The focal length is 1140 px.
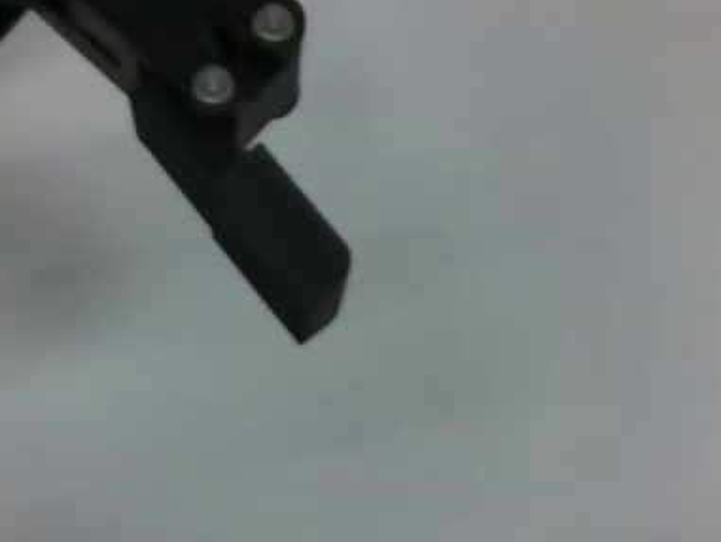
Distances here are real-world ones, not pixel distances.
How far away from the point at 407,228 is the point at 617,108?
2.01 inches

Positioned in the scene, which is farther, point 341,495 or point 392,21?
point 392,21

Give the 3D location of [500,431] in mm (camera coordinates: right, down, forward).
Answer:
(27, 31, 223)

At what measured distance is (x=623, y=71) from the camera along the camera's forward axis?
0.813 ft

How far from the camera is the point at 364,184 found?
0.241 metres

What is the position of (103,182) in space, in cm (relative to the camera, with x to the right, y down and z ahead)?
(-5.5, -1.9, 24.4)

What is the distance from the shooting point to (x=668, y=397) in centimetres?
22.4

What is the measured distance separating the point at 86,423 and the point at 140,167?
56 millimetres

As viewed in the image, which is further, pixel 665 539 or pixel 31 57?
pixel 31 57

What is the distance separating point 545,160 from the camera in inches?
9.51

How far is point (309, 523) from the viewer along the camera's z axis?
21.8 centimetres

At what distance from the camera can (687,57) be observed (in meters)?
0.248

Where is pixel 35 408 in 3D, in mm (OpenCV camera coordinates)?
(-65, 28, 228)

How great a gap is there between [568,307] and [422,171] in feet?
0.137

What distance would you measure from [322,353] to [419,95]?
60 mm

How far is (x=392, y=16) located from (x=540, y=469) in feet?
0.339

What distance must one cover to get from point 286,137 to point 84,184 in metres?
0.044

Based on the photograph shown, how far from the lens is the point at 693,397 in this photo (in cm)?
22.4

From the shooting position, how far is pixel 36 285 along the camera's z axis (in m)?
0.236

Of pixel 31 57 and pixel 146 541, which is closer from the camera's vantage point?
pixel 146 541

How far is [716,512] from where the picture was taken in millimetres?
216
